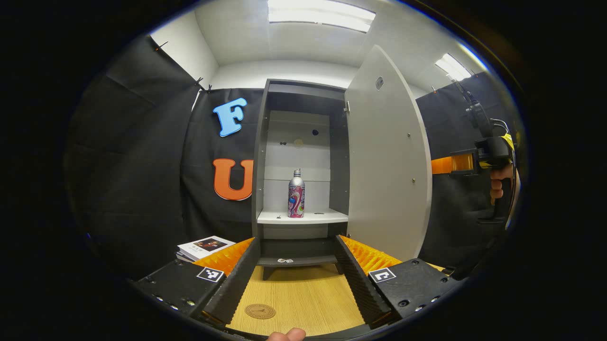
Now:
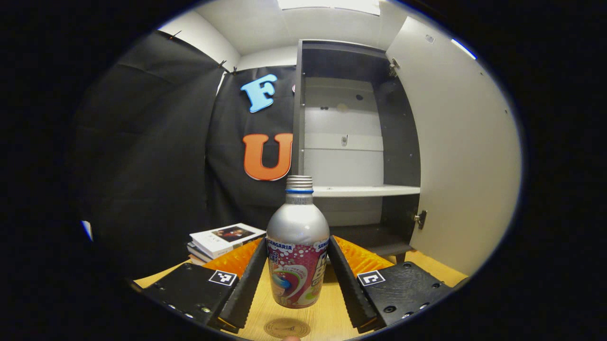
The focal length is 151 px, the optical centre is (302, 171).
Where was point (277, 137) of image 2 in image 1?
[242, 163]
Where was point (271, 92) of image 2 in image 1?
[240, 117]
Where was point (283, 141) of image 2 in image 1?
[248, 167]
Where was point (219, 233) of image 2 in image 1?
[199, 244]
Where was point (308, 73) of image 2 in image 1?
[272, 108]
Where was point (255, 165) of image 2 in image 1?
[223, 186]
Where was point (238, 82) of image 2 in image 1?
[211, 102]
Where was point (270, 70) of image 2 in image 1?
[242, 92]
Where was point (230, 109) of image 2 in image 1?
[202, 131]
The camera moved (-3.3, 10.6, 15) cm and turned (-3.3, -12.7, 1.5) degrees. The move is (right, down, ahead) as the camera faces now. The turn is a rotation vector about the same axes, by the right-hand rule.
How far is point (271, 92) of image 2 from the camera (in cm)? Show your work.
In image 1: (240, 117)
Lens distortion: too large to triangulate
Depth ~ 87.7 cm
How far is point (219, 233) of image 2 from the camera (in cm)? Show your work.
In image 1: (199, 244)
Lens distortion: too large to triangulate
Depth ~ 45.1 cm
